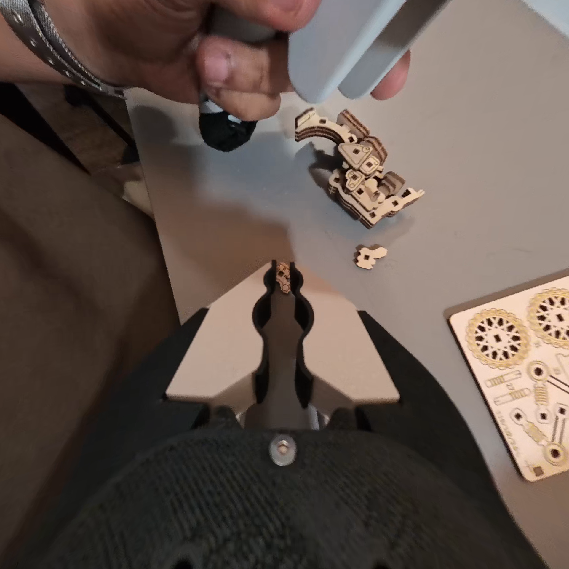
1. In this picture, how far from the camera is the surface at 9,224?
13.2 cm.
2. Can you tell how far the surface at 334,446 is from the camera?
5.0 cm.
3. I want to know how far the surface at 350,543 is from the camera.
3.9 cm.
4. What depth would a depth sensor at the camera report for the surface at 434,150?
16.3 cm.
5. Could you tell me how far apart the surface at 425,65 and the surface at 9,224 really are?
28.8 cm.
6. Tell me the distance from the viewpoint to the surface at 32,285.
13.3 cm.
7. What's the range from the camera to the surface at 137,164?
28.7 cm.
